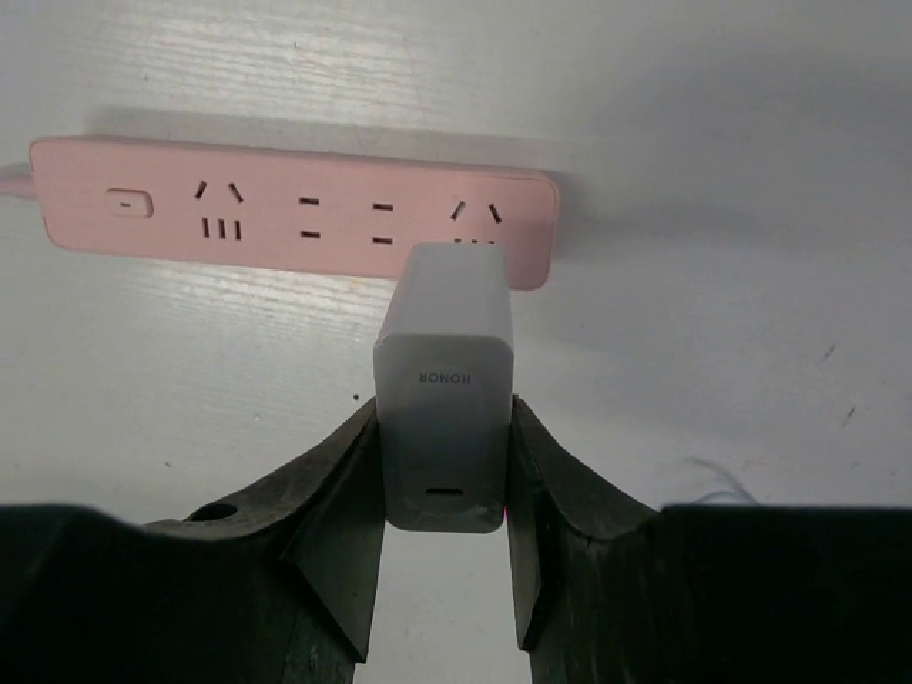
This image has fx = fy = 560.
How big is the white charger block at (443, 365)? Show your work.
Real span ≈ 8.0 cm
Opposite edges: (439, 531), (446, 245)
Apparent span = √((446 − 439)² + (531 − 245)²) = 286 px
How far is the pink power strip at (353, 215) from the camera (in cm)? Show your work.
Real span ≈ 19.9 cm
Opposite edges: (36, 190), (554, 232)
Apparent span = √((554 − 36)² + (232 − 190)²) = 520 px
Distance from the camera = focal length × real span / apparent span = 560 × 19.9 / 520 = 21.4 cm
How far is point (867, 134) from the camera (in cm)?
21.1
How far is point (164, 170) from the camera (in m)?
0.207
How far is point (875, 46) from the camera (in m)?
0.199
